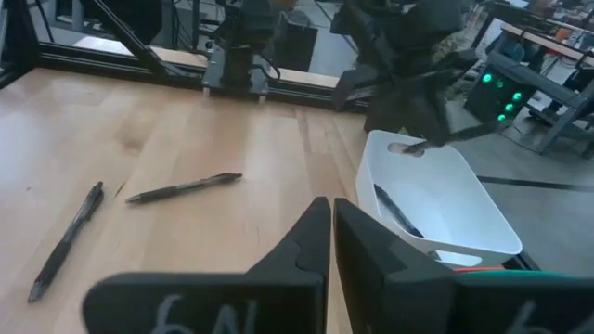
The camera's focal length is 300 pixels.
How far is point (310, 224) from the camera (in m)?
0.08
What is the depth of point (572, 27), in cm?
256.6
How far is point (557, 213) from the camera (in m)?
1.93
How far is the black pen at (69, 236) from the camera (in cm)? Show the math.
True span ~ 12.7 cm
Edge pixels: (29, 302), (101, 187)
Span in pixels = sqrt((101 - 29)**2 + (302 - 187)**2) = 136 px
Distance = focal length * true span / span in pixels = 300 * 12.7 / 136 = 28.0 cm
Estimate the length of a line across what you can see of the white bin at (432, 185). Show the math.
True span ~ 20.6 cm
Edge pixels: (365, 147), (513, 255)
Span in pixels = sqrt((513 - 365)**2 + (255 - 147)**2) = 183 px
